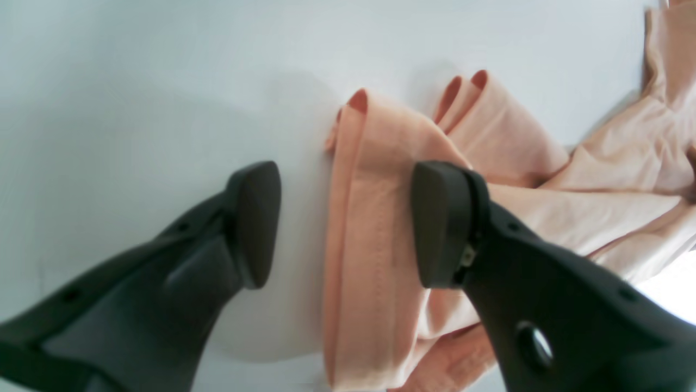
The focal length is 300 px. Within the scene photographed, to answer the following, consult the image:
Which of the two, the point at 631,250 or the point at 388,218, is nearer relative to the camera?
the point at 388,218

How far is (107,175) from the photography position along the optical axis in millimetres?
99

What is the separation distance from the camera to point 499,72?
16.6 centimetres

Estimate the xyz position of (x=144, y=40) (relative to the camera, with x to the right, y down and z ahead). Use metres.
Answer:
(-0.070, -0.053, 0.097)

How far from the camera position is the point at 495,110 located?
15.8cm

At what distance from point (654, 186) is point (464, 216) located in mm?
252

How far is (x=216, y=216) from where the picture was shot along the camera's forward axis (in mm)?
81

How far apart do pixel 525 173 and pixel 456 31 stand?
8.7cm

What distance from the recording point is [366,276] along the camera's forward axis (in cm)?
10.7

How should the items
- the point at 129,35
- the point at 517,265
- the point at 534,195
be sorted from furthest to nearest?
the point at 534,195
the point at 129,35
the point at 517,265

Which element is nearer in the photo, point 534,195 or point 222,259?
point 222,259

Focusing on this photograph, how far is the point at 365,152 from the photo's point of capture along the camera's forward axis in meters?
0.10

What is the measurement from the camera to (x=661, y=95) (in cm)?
24.9

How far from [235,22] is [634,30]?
0.927 ft

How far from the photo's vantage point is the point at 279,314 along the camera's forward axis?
0.436ft

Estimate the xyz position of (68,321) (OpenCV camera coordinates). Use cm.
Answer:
(-4.6, 2.0, 4.7)

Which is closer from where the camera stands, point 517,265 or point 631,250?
point 517,265

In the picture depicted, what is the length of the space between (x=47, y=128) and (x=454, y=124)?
0.533 ft

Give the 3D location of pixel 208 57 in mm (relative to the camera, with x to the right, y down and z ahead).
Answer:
(-52, -51, 106)

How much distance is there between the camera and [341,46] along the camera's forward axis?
126 millimetres

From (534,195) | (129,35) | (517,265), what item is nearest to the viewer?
(517,265)

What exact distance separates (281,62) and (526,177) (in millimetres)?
146

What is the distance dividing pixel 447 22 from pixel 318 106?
8.1 centimetres
